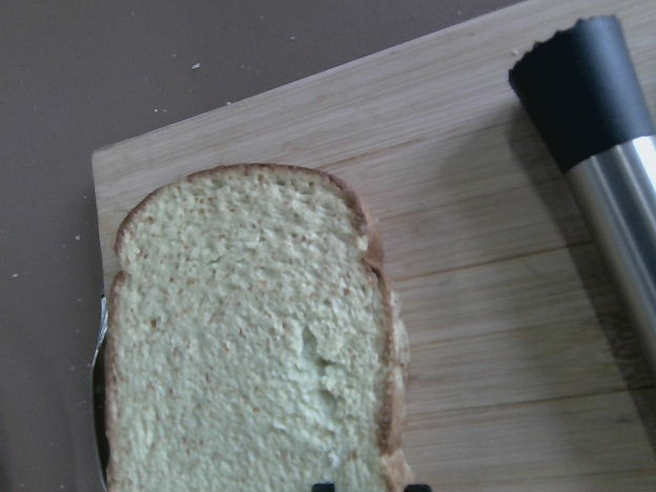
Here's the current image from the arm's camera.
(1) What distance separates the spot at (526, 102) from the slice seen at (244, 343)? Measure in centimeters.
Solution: 12.0
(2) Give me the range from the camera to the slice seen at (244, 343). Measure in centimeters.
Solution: 16.8
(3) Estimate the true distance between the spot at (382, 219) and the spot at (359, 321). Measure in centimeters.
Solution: 4.1
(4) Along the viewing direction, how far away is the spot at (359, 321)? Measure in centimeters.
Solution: 15.8
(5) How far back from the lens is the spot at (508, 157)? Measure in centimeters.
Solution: 16.6
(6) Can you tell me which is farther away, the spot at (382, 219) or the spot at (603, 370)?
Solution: spot at (382, 219)
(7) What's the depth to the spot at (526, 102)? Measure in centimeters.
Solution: 14.8
